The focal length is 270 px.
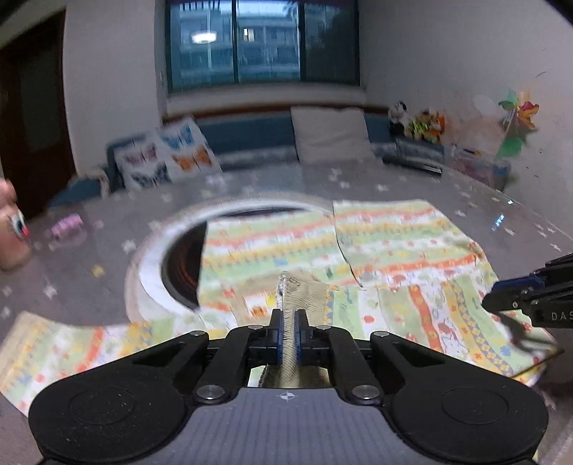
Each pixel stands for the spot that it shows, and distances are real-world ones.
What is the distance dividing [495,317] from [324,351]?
0.181 meters

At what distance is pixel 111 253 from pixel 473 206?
0.562 m

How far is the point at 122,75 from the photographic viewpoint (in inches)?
52.38

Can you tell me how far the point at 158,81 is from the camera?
1.592m

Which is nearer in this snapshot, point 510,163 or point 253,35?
point 510,163

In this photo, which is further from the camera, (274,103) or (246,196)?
(274,103)

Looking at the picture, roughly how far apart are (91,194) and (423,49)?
2.629 meters

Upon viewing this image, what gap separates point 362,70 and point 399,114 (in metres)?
0.920

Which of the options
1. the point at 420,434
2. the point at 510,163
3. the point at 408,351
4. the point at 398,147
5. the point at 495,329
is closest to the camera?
the point at 420,434

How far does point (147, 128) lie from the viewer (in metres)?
1.617

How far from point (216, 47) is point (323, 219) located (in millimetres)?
2678

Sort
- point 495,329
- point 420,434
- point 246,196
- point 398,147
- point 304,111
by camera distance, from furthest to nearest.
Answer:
point 398,147 → point 304,111 → point 246,196 → point 495,329 → point 420,434

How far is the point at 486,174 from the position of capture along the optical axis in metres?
1.203

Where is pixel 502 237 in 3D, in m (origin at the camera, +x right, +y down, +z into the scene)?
(0.302, -0.019, 0.288)

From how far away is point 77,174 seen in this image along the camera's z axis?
5.077 feet

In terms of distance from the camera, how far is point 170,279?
255 mm

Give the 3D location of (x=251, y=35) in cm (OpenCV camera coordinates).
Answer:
(-38.2, -216.2, 200.8)

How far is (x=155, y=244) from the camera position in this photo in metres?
0.312

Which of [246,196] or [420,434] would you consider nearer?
[420,434]

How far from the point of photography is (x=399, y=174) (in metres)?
0.511

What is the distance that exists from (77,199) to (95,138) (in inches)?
30.92

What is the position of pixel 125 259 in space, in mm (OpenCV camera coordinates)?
(-199, 11, 282)

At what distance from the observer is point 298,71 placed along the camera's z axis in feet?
7.640
